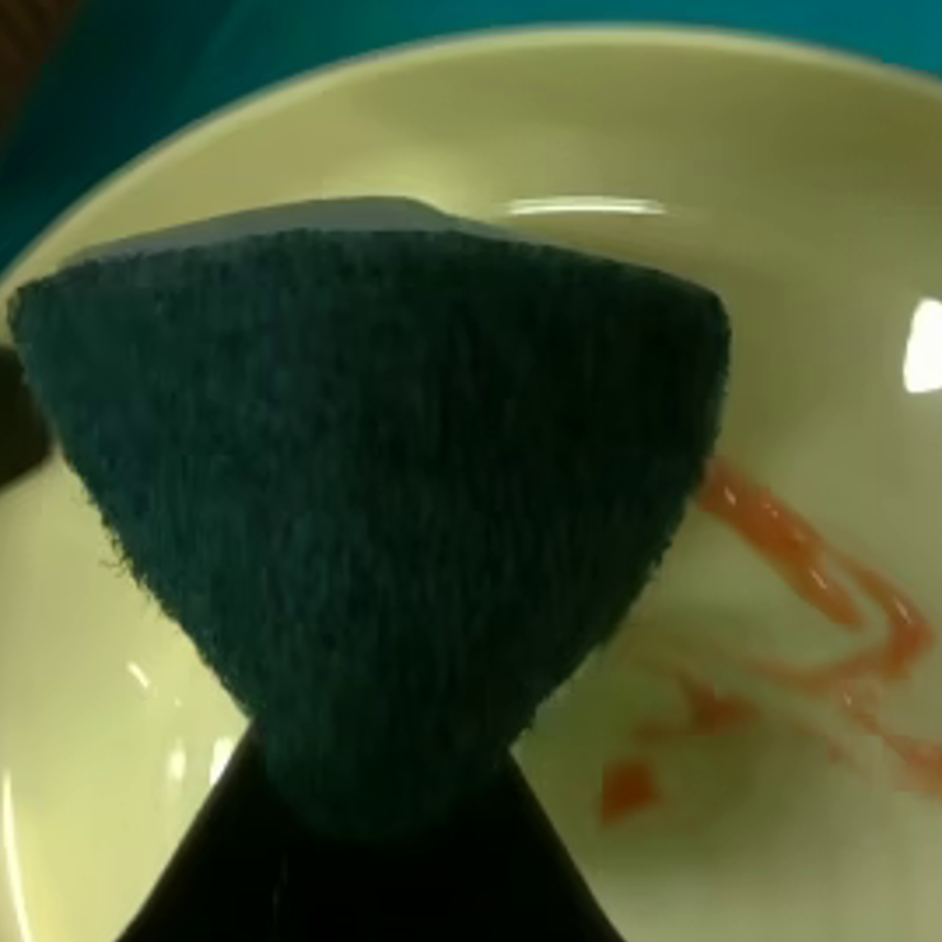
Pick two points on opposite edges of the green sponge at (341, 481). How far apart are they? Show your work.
Actual span ≈ 3.9 cm
Edge pixels: (161, 601), (654, 273)
Apparent span = √((654 - 161)² + (601 - 273)²) = 592 px
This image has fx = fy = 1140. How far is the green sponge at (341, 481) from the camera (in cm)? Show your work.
Depth = focal length · actual span / apparent span = 1140 · 3.9 / 592 = 7.5 cm
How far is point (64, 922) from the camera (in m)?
0.17
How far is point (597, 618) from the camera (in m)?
0.07
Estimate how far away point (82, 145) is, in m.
0.18
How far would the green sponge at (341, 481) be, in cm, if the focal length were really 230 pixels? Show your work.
Depth = focal length · actual span / apparent span = 230 · 3.9 / 592 = 1.5 cm
